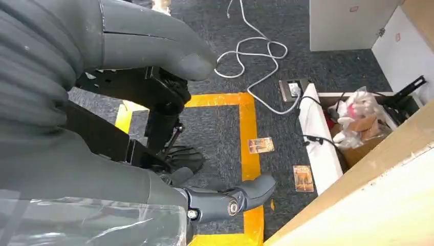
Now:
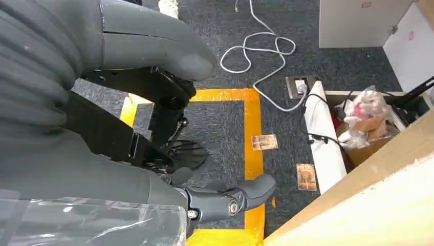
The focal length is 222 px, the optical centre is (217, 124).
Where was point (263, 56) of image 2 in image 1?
[256, 60]
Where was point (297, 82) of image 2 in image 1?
[290, 85]
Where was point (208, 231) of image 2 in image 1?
[207, 237]
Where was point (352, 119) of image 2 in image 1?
[345, 119]
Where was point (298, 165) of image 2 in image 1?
[295, 167]
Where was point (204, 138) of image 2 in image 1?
[200, 143]
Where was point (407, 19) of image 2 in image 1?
[393, 22]
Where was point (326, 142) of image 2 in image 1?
[321, 143]
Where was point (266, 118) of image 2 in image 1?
[262, 121]
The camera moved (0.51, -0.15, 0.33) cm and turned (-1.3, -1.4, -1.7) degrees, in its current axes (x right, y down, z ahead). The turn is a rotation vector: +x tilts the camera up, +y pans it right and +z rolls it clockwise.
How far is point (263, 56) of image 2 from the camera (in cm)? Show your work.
Same point in image 1: (256, 60)
Lens distortion: small
Without the rotation = (256, 60) rotated by (1.3, 1.4, 1.7) degrees = (264, 55)
Shift in x = 264 - 263 = 1 px, too small to triangulate
Depth by eye ≈ 107.1 cm
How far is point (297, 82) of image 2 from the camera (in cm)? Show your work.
Same point in image 1: (290, 85)
Lens distortion: small
Without the rotation = (290, 85) rotated by (1.3, 1.4, 1.7) degrees = (298, 82)
Shift in x = 298 - 297 = 1 px, too small to triangulate
Depth by eye ≈ 98.4 cm
